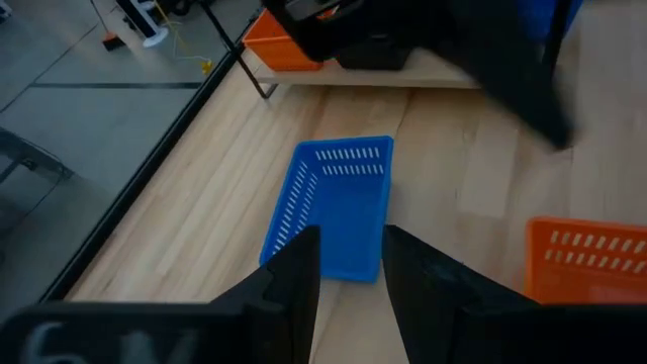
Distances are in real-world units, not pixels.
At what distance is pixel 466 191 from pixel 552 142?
282 millimetres

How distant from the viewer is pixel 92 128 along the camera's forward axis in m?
2.662

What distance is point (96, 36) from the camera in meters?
3.877

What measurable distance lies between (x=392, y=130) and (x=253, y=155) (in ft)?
0.683

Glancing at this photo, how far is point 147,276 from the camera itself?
0.427m

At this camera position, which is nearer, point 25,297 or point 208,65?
point 25,297

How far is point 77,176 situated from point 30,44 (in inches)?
133.65

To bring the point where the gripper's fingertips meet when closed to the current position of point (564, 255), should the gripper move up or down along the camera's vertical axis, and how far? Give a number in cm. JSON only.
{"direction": "down", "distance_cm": 3.8}

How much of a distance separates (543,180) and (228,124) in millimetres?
458

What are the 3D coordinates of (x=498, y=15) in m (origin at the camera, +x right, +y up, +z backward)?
(0.042, 0.042, -0.080)

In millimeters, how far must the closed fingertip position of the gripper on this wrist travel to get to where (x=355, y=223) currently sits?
257

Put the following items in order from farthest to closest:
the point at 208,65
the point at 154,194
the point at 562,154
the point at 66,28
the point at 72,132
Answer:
the point at 66,28 → the point at 72,132 → the point at 208,65 → the point at 154,194 → the point at 562,154

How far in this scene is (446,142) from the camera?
386 millimetres

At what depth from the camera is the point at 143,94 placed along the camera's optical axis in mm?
2693

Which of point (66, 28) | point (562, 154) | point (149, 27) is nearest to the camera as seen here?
point (562, 154)

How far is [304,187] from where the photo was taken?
1.271ft

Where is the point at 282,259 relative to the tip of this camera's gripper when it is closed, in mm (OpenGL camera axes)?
(-20, 1, 32)

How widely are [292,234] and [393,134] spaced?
18.1 cm

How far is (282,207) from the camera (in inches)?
13.69

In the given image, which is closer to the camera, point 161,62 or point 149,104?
point 149,104

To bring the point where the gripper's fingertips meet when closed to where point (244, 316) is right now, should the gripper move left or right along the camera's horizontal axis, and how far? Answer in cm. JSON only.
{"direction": "left", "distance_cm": 1.9}

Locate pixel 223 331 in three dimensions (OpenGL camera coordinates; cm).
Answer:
(-1.1, -1.5, -3.4)

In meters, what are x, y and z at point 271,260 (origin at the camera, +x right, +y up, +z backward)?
(-0.013, -0.018, -0.077)

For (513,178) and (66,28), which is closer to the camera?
(513,178)

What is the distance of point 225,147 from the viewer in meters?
0.526

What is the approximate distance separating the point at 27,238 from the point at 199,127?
2344 millimetres

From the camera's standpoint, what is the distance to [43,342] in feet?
0.111
